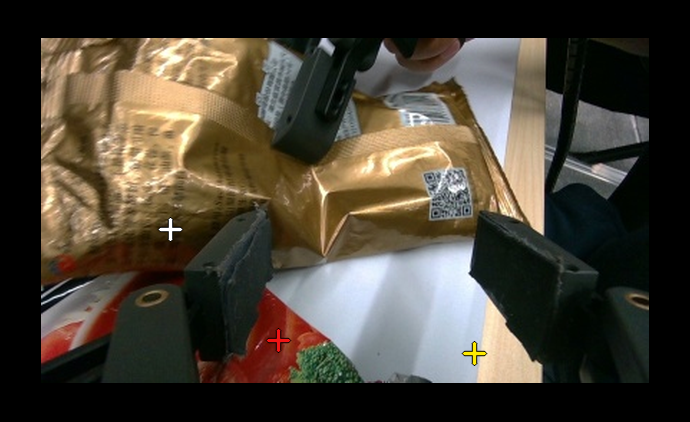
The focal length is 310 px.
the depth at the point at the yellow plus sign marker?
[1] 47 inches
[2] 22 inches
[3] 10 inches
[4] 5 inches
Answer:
[4] 5 inches
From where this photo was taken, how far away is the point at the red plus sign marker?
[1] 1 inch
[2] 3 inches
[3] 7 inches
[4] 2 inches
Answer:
[2] 3 inches
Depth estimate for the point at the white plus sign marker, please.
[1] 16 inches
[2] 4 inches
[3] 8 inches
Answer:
[2] 4 inches
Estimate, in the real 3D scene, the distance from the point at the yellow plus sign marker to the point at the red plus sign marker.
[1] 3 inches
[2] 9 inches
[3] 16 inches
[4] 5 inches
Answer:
[1] 3 inches
